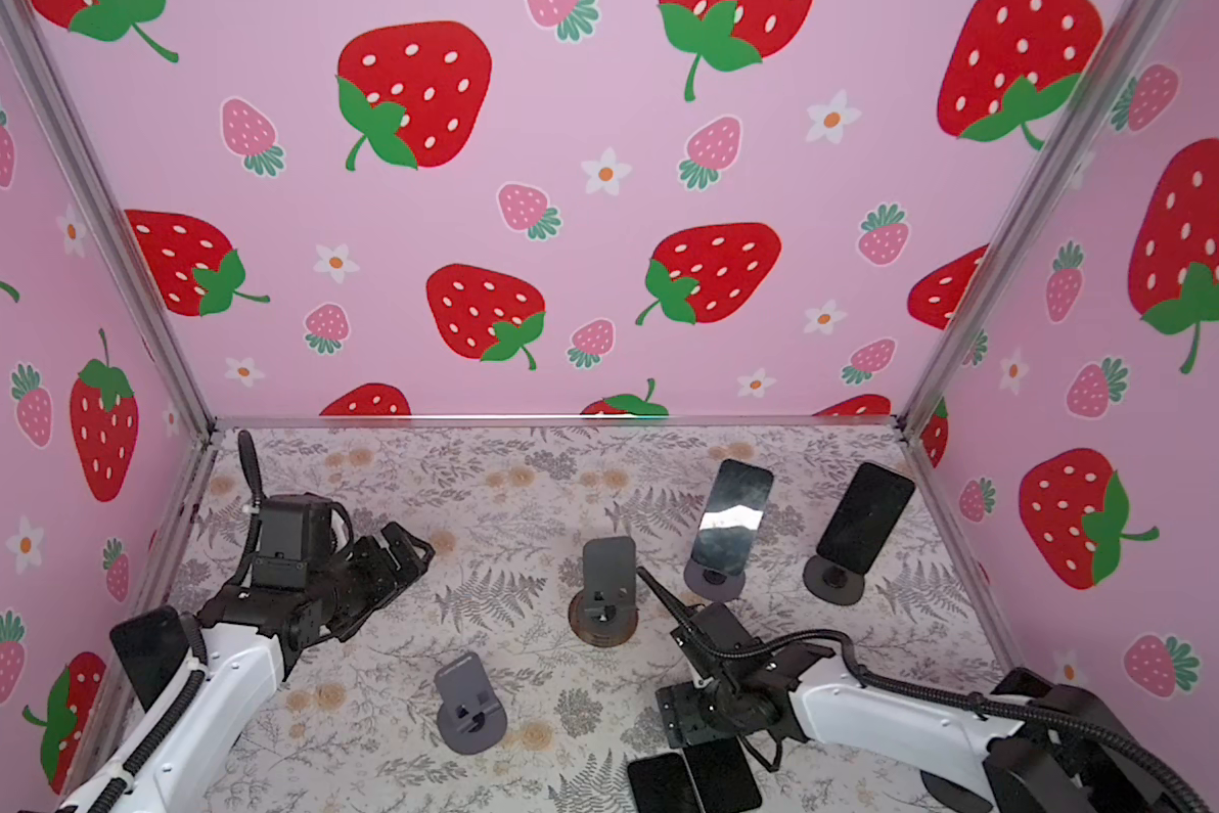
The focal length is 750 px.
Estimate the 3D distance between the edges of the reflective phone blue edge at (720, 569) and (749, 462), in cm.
14.4
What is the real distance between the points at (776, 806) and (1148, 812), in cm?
43.4
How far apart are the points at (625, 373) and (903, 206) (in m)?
0.44
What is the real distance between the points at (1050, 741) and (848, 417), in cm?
85.1
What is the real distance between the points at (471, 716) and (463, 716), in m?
0.01
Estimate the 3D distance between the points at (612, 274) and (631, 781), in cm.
67.7
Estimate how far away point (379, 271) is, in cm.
106.5
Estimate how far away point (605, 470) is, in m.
1.17
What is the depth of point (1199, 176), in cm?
74.3
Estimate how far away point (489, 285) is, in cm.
108.0
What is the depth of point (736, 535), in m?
0.97
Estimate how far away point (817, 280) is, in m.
1.08
